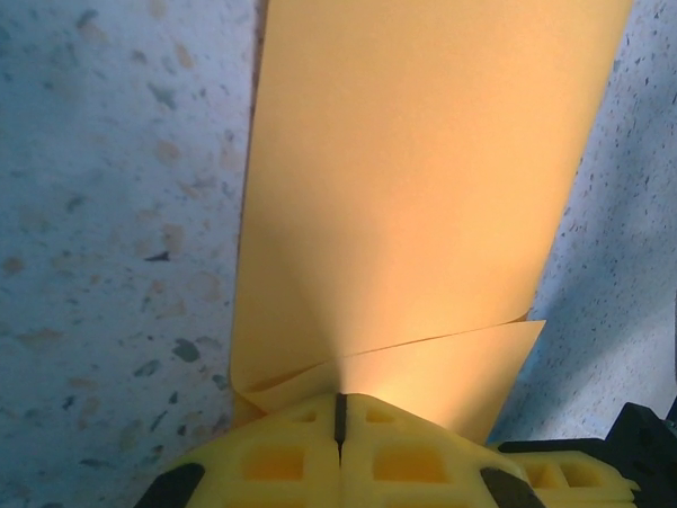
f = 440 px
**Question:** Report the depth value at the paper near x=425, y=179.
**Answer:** 0.089 m

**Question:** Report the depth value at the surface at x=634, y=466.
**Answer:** 0.142 m

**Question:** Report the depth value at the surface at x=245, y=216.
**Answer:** 0.065 m

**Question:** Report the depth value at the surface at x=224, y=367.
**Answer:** 0.072 m

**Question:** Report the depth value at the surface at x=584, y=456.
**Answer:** 0.144 m

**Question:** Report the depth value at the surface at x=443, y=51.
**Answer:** 0.080 m

